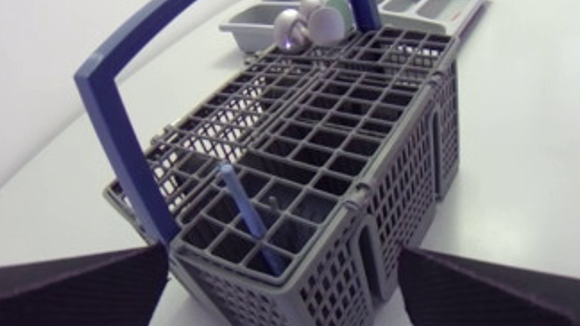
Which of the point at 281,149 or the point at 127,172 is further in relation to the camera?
the point at 281,149

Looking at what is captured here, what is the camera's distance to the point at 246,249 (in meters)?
0.179

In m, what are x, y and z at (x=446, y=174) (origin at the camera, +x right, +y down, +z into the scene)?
(0.121, 0.009, 0.297)

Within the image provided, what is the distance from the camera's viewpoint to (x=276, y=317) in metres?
0.183

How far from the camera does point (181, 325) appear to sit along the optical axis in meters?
0.285

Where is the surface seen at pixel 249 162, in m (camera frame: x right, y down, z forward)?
(-0.022, 0.000, 0.218)

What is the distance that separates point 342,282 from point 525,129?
0.860 ft

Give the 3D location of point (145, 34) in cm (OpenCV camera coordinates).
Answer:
(-5.8, -5.1, 15.1)

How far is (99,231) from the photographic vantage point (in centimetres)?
39.8

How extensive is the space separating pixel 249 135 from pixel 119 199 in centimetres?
8.7

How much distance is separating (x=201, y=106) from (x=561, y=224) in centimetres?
27.9

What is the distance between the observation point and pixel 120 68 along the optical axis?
0.145 m

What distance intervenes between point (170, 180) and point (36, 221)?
346mm

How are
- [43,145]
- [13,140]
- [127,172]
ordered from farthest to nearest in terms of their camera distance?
1. [43,145]
2. [13,140]
3. [127,172]

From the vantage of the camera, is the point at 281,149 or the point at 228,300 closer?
the point at 228,300

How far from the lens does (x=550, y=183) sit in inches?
11.16

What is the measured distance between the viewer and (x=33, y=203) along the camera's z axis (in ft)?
1.589

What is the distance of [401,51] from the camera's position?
254 millimetres

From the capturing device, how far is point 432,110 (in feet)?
0.784

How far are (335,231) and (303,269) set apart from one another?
2.3cm

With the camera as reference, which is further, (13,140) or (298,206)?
(13,140)

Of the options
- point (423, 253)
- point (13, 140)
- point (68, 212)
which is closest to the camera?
point (423, 253)

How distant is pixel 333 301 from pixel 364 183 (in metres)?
0.059
